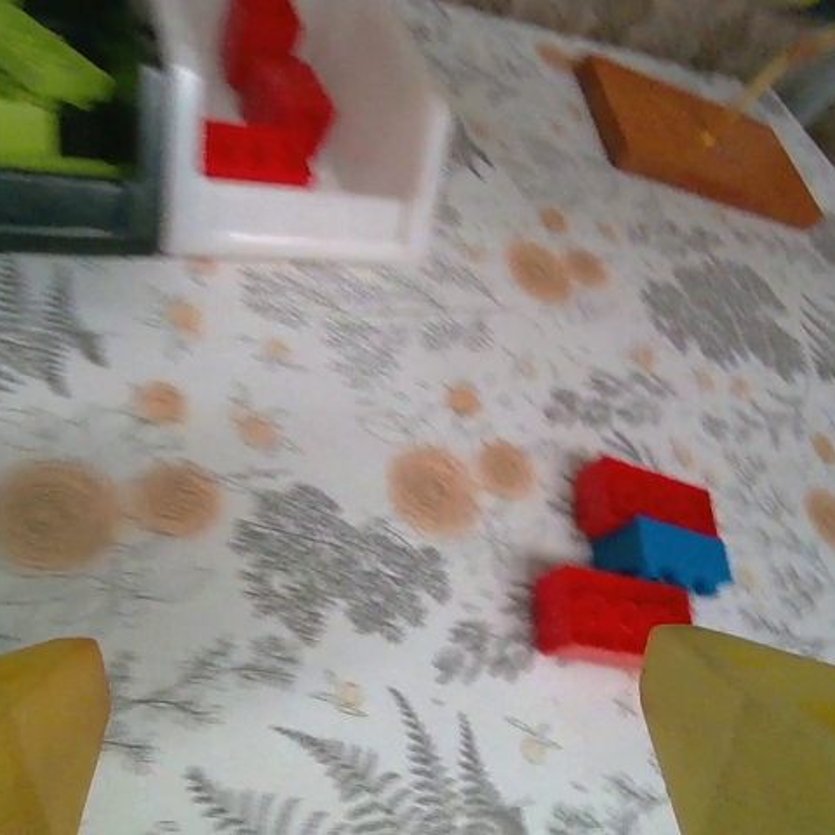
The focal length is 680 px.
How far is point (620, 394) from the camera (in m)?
0.368
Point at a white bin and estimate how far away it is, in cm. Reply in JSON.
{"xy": [367, 204], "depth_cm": 29.2}
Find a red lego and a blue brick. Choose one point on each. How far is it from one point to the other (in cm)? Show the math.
Red lego: pixel (595, 616), depth ≈ 25.8 cm
Blue brick: pixel (651, 548), depth ≈ 27.5 cm
Gap in the image plane ≈ 3.7 cm
Depth gap = 27.5 - 25.8 = 1.7 cm
Distance = √(gap in the image plane² + depth gap²) = √(3.7² + 1.7²) = 4.1 cm
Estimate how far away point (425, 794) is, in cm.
22.3
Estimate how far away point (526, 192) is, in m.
0.431
